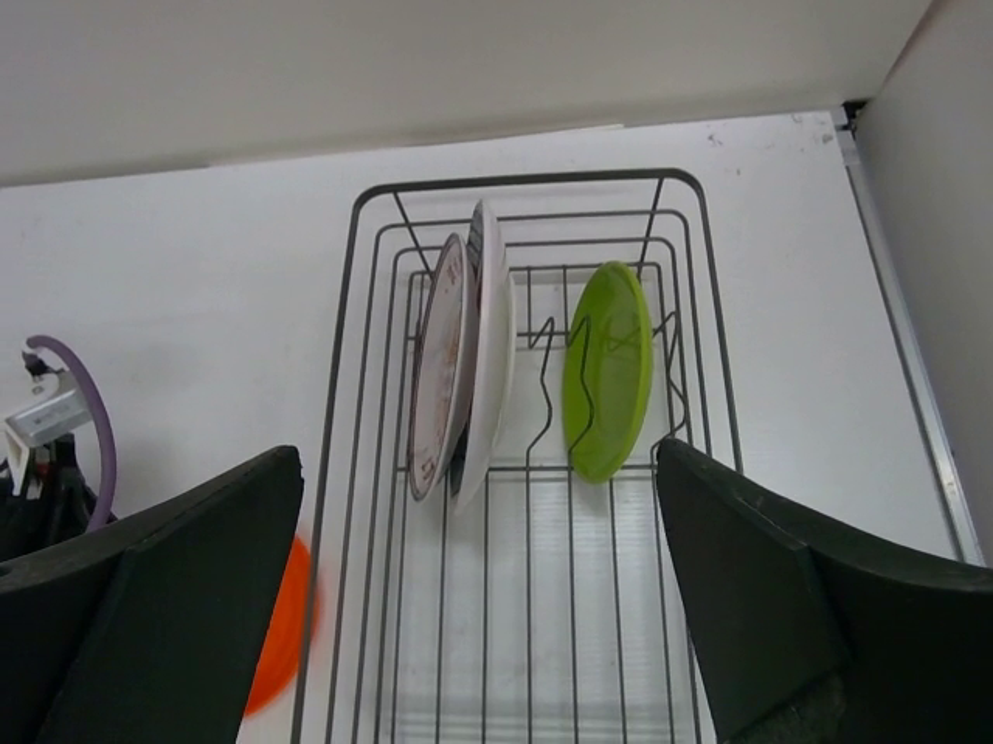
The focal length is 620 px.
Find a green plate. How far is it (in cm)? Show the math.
Position in the image: (605, 409)
Opposite edges: (598, 483), (617, 262)
Span in the image = sqrt((617 - 598)^2 + (483 - 262)^2) = 222 px
True span ≈ 14.2 cm
Depth = focal length * true span / span in the image = 620 * 14.2 / 222 = 39.7 cm
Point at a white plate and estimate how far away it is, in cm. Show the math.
Position in the image: (498, 324)
Opposite edges: (479, 488), (496, 221)
Span in the image = sqrt((496 - 479)^2 + (488 - 221)^2) = 268 px
True span ≈ 14.8 cm
Depth = focal length * true span / span in the image = 620 * 14.8 / 268 = 34.2 cm
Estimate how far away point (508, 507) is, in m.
0.461
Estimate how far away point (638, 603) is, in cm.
42.7
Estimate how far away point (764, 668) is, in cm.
8.9
